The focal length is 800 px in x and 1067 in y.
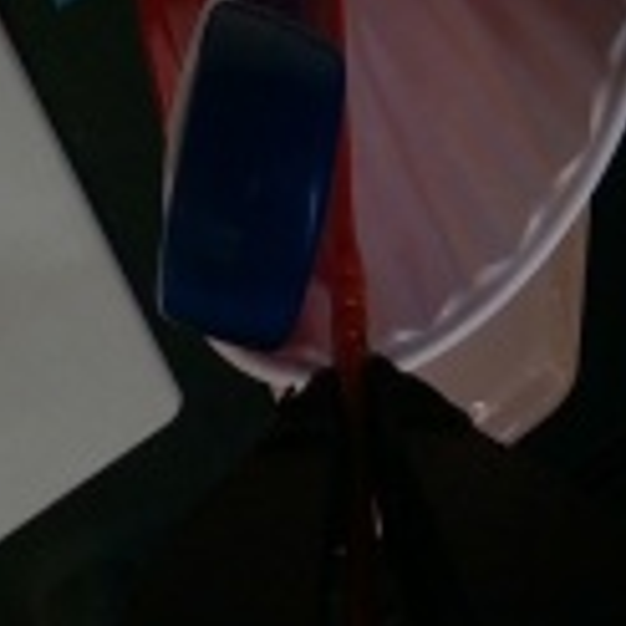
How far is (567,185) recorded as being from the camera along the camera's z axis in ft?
0.580

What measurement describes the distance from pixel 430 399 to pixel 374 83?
0.106 metres

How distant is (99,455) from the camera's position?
12.66 inches

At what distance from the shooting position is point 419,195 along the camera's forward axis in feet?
0.652

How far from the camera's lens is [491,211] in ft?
0.621

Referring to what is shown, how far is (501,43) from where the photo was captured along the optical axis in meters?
0.185

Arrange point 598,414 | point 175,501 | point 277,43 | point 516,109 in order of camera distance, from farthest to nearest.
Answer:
1. point 598,414
2. point 175,501
3. point 516,109
4. point 277,43

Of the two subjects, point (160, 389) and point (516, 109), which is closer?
point (516, 109)

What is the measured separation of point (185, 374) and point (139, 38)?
114 millimetres

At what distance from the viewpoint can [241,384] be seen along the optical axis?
337mm

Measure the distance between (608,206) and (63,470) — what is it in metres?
0.267

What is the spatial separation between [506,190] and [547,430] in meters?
0.310

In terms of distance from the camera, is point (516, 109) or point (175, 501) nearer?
point (516, 109)

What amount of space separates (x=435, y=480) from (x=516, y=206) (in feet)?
0.331

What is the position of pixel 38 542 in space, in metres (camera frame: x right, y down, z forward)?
(-0.116, 0.072, 0.333)

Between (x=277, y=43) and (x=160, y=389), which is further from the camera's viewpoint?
(x=160, y=389)

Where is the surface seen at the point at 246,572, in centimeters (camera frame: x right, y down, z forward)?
(-0.7, 2.0, 8.4)

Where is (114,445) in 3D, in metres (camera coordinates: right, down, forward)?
(-0.080, 0.040, 0.322)

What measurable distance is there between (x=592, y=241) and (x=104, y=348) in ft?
0.794

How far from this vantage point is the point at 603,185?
0.377 meters

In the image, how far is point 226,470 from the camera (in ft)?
1.185

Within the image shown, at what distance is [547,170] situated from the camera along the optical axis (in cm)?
18.0

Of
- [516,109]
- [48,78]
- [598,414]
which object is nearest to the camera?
[516,109]
